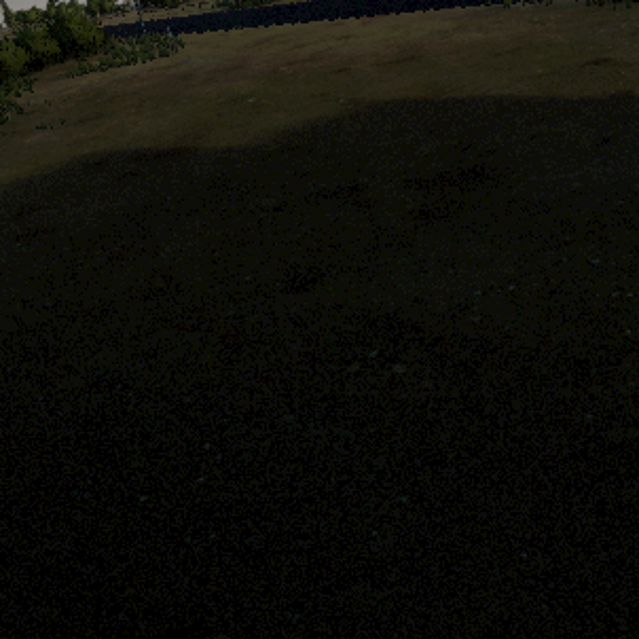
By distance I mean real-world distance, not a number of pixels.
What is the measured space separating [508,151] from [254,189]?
3768 mm

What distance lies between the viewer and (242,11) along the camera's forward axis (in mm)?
43663

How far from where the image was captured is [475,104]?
41.0 feet

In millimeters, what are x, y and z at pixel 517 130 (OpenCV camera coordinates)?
(3048, -2835, 10578)

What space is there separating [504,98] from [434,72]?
3.85 meters

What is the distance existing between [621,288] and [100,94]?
22180mm

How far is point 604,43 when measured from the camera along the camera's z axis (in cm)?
1483

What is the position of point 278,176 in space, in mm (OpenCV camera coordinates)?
(-585, -2161, 11066)

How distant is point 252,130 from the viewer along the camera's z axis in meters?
14.4

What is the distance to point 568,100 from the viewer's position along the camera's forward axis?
11.6 metres

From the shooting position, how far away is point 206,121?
16386mm

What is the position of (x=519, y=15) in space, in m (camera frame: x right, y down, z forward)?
(5.81, -8.55, 20.35)

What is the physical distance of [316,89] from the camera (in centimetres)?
1704

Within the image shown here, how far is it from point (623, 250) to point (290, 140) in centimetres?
796

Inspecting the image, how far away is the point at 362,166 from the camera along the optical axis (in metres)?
10.6

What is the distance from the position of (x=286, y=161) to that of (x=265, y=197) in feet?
5.64

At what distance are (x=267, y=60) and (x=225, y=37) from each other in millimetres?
9517

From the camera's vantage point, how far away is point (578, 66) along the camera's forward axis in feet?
44.5
